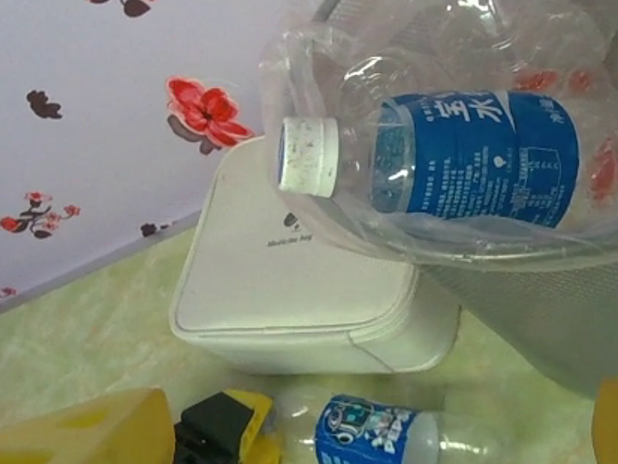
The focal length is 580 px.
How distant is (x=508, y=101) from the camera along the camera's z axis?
221mm

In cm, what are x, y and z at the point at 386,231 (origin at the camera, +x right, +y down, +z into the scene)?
(2.9, 0.0, 21.3)

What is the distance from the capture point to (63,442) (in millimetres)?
78

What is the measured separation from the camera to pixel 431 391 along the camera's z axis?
1.583 feet

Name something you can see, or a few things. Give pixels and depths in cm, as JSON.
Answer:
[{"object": "white-cap bottle", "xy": [457, 160], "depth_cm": 20.6}]

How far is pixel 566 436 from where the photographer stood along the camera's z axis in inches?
16.05

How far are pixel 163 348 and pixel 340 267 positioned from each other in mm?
302

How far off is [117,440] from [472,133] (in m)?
0.165

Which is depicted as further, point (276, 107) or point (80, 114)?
point (80, 114)

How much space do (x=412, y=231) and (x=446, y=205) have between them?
0.055 feet

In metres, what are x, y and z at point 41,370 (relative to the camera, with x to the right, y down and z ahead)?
(-0.341, 0.176, 0.799)

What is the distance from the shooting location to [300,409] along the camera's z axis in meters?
0.531

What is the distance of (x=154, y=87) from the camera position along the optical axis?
25.37 inches

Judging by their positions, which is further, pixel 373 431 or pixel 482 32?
pixel 373 431

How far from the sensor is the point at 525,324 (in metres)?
0.293

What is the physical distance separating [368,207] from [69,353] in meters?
0.670

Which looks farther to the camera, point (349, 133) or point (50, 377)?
point (50, 377)

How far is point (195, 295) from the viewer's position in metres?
0.561
